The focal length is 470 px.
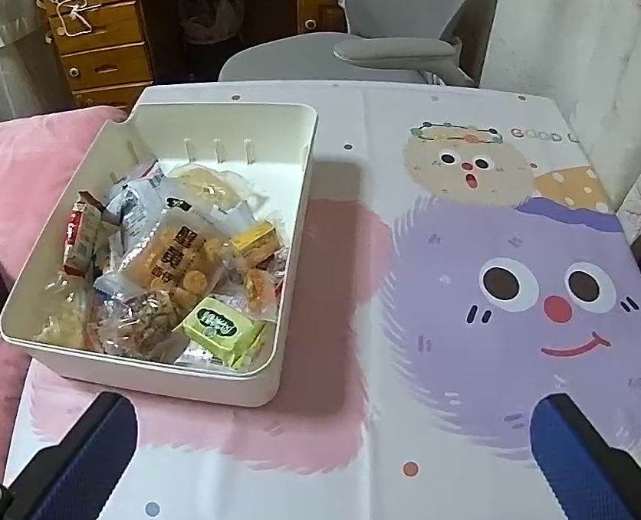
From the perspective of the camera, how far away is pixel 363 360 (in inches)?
16.22

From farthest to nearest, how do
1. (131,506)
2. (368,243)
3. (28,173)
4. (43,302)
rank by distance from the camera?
(28,173) → (368,243) → (43,302) → (131,506)

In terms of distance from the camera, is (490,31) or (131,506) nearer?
(131,506)

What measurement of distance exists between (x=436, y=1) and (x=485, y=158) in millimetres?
469

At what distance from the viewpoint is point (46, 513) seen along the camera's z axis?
0.220 ft

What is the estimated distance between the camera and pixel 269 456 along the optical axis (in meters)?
0.36

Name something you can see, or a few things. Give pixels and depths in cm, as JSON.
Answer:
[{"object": "table", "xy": [301, 511], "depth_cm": 33.1}, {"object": "bin", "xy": [148, 374], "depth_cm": 32.8}]

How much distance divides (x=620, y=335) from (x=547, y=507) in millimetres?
203

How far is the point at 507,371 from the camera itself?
0.40 m

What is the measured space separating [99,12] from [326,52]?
30.47 inches

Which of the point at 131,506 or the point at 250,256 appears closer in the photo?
the point at 131,506

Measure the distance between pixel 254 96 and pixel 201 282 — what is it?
1.193ft

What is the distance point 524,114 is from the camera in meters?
0.65

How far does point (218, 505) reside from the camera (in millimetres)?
333

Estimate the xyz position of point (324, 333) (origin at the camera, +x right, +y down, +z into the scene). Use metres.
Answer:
(0.004, 0.067, 0.429)

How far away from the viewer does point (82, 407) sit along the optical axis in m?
0.38

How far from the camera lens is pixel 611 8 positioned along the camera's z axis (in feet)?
1.55

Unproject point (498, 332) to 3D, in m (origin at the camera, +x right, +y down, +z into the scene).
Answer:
(0.171, 0.070, 0.427)
